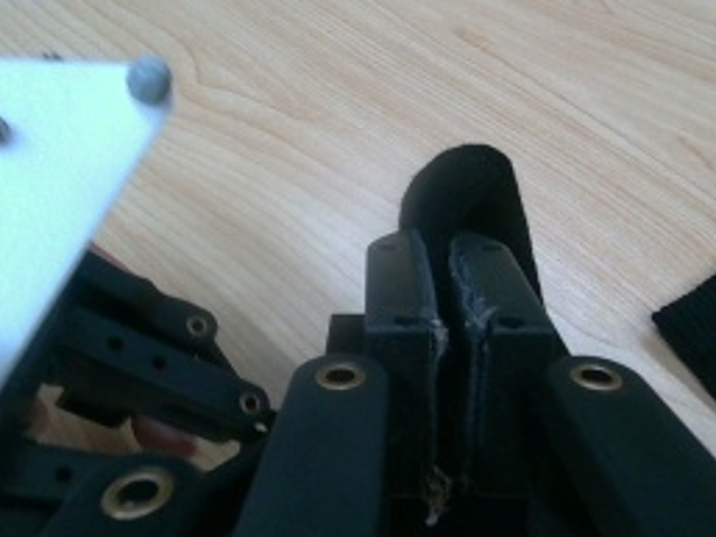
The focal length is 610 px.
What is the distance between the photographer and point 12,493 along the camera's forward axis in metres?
0.106

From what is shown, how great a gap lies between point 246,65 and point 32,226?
231 mm

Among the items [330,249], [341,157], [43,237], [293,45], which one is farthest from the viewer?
[293,45]

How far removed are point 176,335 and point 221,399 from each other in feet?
0.061

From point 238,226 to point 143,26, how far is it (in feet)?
0.517

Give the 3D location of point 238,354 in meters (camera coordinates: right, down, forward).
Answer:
(-0.041, 0.029, 0.208)

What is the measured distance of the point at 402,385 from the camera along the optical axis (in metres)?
0.080

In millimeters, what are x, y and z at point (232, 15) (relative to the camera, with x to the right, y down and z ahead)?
(-67, -135, 321)

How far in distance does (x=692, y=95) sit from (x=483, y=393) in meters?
0.232

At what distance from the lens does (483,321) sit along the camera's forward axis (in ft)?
0.264

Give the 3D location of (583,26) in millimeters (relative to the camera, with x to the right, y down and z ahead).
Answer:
(108, -116, 284)

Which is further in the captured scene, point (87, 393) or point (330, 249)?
point (330, 249)

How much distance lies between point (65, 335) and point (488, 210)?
0.308ft

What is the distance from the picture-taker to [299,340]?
209mm

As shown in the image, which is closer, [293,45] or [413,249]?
[413,249]

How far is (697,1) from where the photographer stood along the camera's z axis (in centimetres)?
28.6

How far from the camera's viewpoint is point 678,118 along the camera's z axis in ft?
0.807

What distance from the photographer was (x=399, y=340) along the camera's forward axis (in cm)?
7.8

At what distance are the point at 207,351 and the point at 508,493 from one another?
0.289ft

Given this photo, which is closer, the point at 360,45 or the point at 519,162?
the point at 519,162

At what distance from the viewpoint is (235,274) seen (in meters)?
0.228

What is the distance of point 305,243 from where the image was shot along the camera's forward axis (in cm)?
23.2

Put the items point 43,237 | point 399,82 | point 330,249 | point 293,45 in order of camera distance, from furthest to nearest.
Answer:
1. point 293,45
2. point 399,82
3. point 330,249
4. point 43,237
